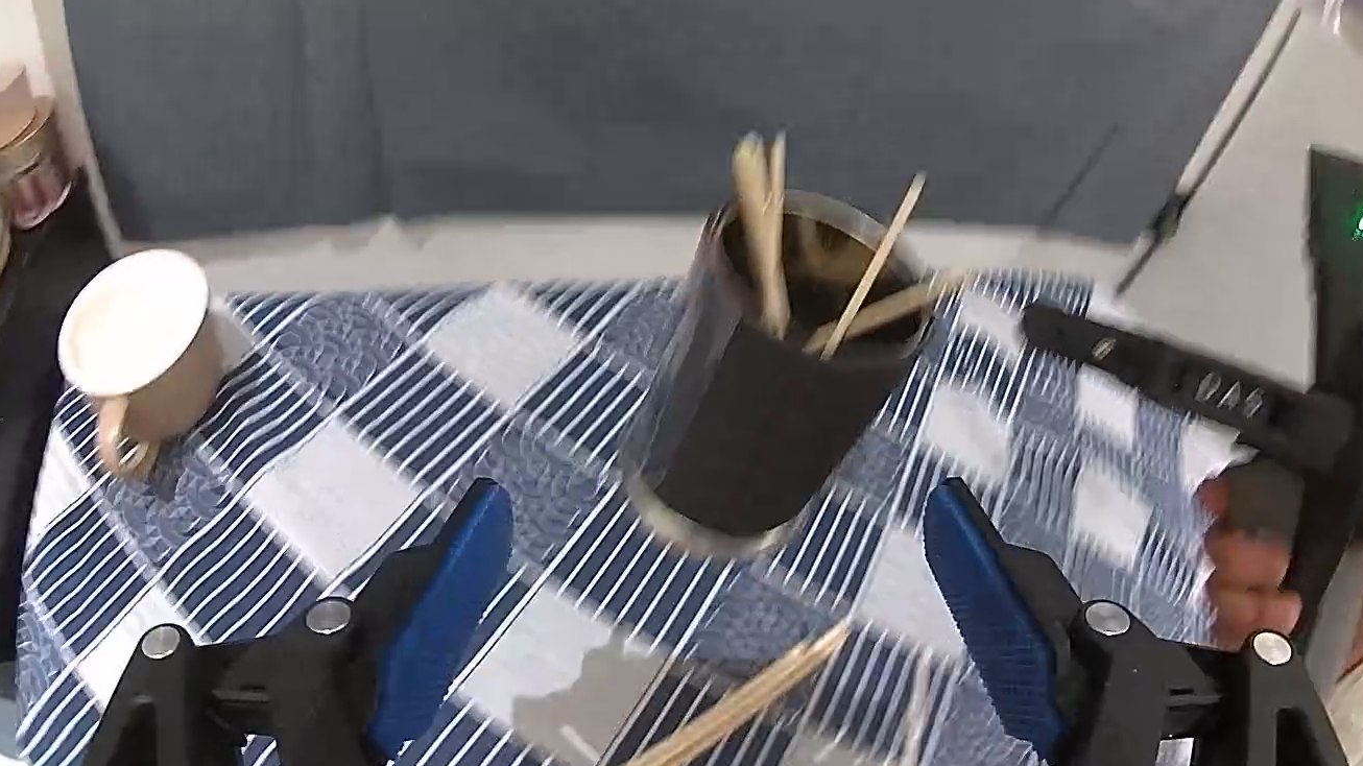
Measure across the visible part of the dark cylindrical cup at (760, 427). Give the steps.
Real size ≈ 19.3 cm
Edge pixels: (713, 554), (844, 204)
Size in pixels = √((844 − 713)² + (554 − 204)²) = 374 px
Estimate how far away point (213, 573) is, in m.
0.226
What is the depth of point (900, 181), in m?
0.558
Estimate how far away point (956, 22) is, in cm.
43.8
